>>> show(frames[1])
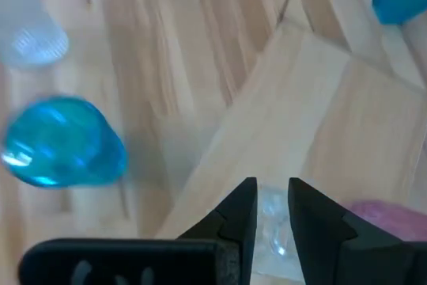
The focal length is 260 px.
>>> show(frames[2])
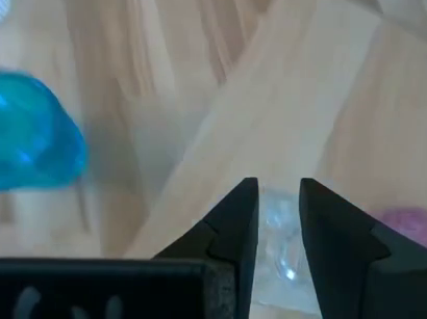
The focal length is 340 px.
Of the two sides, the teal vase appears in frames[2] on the left.
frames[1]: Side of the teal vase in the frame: left.
